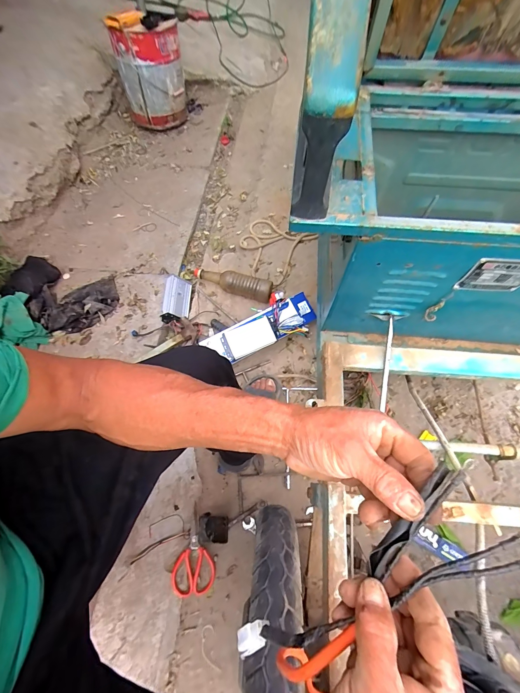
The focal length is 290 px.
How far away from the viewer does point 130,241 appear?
3.847 ft

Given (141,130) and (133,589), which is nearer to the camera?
(133,589)

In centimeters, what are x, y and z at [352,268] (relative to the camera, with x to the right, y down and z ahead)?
(15.3, -12.8, 48.0)

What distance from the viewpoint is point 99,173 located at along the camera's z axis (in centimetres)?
137.3

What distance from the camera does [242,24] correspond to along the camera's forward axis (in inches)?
62.78

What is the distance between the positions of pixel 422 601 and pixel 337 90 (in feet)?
1.37

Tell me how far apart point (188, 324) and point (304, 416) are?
0.81 m

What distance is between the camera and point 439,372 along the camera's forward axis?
0.58 m

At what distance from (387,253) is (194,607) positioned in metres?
0.89

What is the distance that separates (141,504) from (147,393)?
183mm

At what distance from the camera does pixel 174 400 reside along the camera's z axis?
0.993 feet

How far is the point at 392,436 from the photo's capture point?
0.24 m

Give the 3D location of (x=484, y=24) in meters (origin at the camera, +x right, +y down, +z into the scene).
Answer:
(0.345, -0.495, 0.446)

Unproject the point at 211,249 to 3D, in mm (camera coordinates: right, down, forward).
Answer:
(-196, -392, 1174)

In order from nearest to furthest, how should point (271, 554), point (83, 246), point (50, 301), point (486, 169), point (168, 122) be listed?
point (271, 554), point (486, 169), point (50, 301), point (83, 246), point (168, 122)

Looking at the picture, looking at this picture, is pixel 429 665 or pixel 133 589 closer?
pixel 429 665

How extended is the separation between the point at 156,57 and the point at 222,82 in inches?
18.01

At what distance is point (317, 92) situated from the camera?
27.1 centimetres

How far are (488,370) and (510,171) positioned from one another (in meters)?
0.41

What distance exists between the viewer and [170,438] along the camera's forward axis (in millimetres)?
307

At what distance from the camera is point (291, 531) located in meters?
0.51

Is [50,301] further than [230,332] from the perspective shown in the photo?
Yes

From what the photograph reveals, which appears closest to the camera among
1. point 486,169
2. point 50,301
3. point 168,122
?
point 486,169
